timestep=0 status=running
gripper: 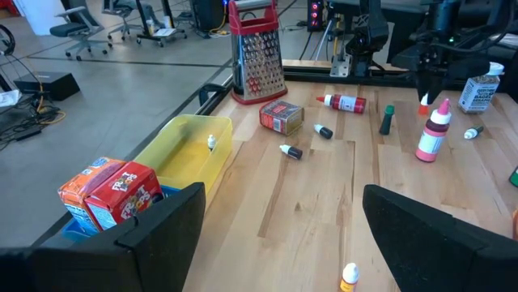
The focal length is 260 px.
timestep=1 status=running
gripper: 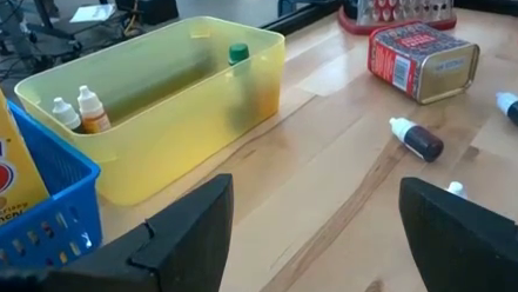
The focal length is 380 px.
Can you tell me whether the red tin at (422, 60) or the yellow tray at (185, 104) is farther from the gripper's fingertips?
The red tin.
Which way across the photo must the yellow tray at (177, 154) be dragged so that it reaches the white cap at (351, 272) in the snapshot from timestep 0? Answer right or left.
Right.
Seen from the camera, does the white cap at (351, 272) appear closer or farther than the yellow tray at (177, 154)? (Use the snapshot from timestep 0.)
Closer.
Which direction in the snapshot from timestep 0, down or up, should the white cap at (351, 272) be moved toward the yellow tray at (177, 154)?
Up.
